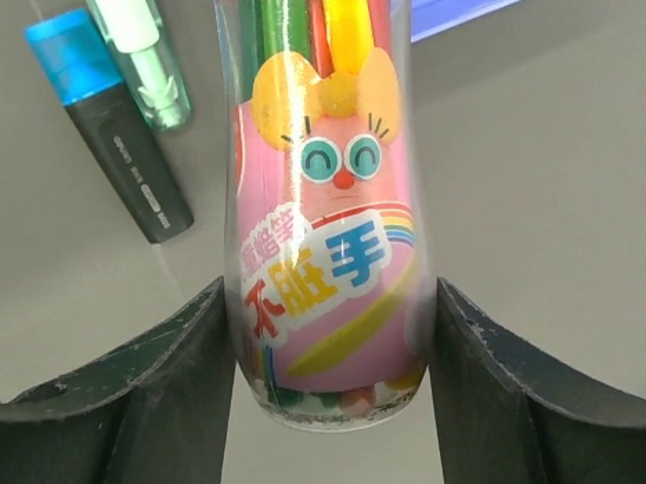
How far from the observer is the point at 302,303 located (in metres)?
0.109

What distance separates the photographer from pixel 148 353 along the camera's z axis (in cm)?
9.5

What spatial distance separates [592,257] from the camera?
0.379 metres

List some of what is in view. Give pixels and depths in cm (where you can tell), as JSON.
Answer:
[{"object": "green marker", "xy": [129, 20], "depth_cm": 22.7}, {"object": "blue cap", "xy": [75, 57], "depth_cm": 22.2}, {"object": "clear crayon tube", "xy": [323, 130]}]

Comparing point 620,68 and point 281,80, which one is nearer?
point 281,80

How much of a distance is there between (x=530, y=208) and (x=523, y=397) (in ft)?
0.975

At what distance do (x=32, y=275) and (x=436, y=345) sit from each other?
20.4cm

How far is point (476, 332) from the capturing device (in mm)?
104

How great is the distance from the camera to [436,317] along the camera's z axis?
0.436ft

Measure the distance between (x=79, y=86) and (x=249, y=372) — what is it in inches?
6.44

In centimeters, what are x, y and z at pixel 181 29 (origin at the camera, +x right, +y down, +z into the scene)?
(-6.4, -9.7, 24.6)

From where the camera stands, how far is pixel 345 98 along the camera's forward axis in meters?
0.103

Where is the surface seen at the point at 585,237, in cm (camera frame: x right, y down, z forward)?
(18.5, -0.3, 37.1)

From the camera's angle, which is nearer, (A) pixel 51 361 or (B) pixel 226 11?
(B) pixel 226 11

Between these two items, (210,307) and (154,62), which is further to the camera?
(154,62)

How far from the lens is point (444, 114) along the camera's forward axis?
1.000 feet

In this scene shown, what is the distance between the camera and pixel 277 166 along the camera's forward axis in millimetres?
106

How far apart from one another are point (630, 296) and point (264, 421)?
0.289m
